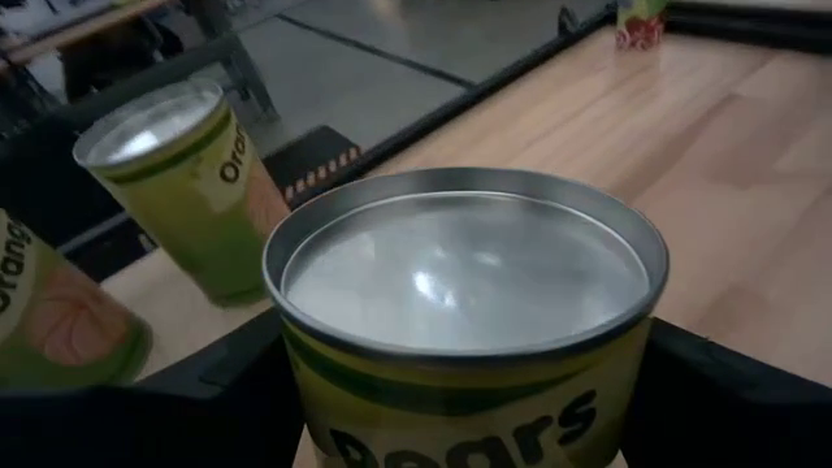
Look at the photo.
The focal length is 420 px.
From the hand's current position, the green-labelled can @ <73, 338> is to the left.
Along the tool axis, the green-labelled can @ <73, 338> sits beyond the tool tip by 60 millimeters.
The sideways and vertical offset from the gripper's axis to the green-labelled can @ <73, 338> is 162 millimeters to the left and 49 millimeters down.
